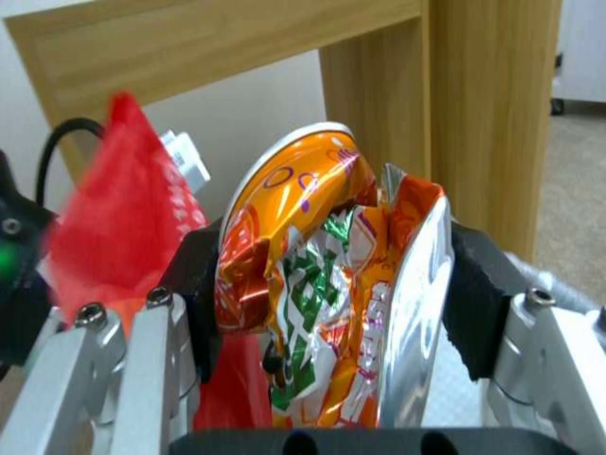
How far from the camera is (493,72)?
0.53m

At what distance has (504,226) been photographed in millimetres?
608

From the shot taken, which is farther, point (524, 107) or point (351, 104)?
point (351, 104)

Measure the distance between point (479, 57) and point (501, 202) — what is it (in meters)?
0.21

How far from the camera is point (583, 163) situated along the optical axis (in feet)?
2.81

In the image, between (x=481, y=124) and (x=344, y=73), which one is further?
(x=344, y=73)

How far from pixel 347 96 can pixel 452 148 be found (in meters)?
0.27

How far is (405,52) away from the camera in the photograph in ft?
1.85

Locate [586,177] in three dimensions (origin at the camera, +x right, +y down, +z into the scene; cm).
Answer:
(74.5, -10.0, 80.4)

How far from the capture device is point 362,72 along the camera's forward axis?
2.272 ft

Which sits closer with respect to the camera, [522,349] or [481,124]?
[522,349]

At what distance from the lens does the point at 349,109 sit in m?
0.78

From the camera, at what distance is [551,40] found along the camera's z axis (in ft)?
1.48

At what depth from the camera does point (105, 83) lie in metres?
0.35

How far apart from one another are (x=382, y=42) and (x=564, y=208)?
543 millimetres

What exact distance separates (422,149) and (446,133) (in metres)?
0.09

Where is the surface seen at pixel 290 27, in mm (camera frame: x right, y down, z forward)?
(-22, -204, 413)

